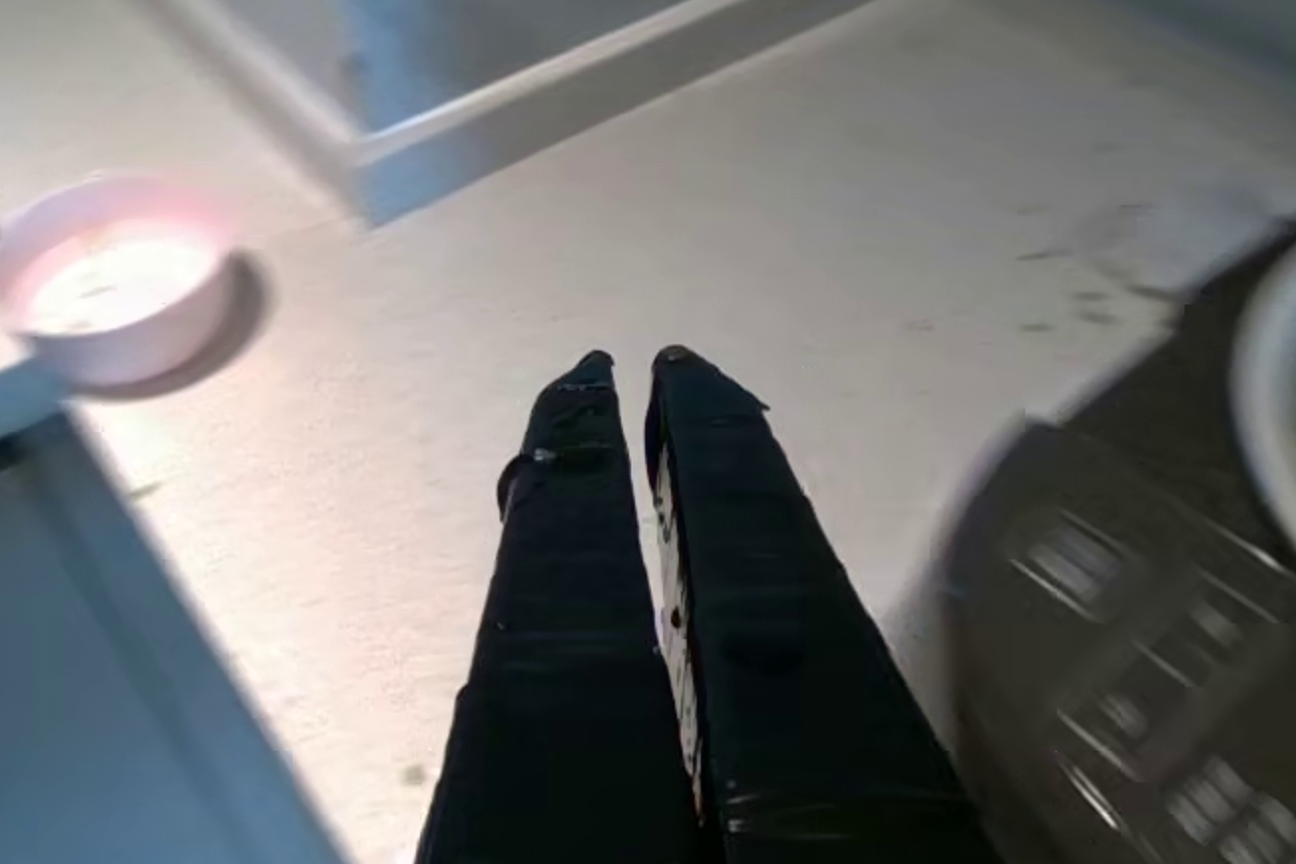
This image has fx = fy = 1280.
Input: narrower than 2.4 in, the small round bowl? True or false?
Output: False
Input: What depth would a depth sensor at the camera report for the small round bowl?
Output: 26.0 in
